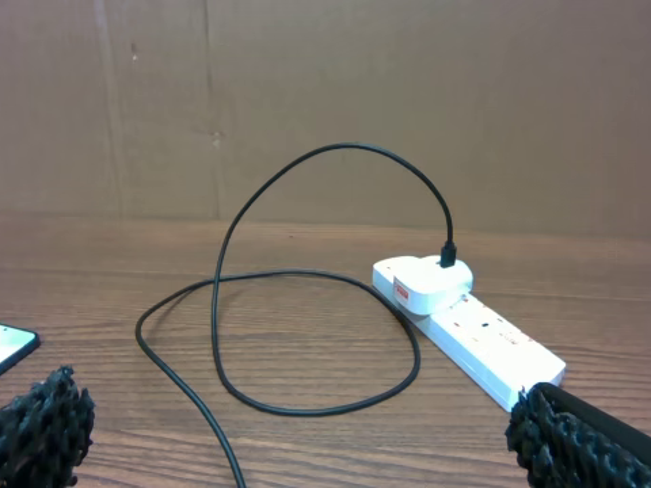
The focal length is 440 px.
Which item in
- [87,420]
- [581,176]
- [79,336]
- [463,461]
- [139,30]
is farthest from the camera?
[581,176]

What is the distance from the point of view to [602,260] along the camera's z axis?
0.56 meters

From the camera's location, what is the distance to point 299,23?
535 millimetres

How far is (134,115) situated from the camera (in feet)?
1.93

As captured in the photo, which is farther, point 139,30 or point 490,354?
point 139,30

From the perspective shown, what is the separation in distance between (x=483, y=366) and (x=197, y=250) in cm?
36.5

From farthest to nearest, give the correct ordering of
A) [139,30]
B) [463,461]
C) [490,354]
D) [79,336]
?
[139,30] → [79,336] → [490,354] → [463,461]

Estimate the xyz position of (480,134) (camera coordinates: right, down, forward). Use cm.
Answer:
(20.3, -14.3, 58.0)

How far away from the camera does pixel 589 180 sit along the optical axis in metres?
0.60

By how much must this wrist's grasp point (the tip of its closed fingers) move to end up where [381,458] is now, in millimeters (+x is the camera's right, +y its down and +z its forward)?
(40, 108, 197)

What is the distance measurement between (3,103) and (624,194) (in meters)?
0.86

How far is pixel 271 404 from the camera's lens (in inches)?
13.01

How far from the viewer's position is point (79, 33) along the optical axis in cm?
54.7

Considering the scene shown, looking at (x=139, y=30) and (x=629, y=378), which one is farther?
(x=139, y=30)

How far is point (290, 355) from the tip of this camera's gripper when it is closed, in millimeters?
295

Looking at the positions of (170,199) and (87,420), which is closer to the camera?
(87,420)

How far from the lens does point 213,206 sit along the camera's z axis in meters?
0.64

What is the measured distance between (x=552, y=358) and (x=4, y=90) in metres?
0.72

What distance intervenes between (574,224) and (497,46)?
271 millimetres

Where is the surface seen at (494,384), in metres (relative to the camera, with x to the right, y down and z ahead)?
(0.129, 0.107, 0.340)

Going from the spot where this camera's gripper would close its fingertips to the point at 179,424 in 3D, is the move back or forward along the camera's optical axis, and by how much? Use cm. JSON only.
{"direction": "forward", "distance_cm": 21.6}

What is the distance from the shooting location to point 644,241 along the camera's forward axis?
2.002ft

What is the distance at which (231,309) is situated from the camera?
1.445ft

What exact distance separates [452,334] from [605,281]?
0.26m

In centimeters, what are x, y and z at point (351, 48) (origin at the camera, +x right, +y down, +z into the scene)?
(3.2, -24.3, 54.4)

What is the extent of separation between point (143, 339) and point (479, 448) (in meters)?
0.29

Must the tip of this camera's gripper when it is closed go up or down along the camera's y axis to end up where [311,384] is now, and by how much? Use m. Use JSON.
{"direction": "down", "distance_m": 0.077}
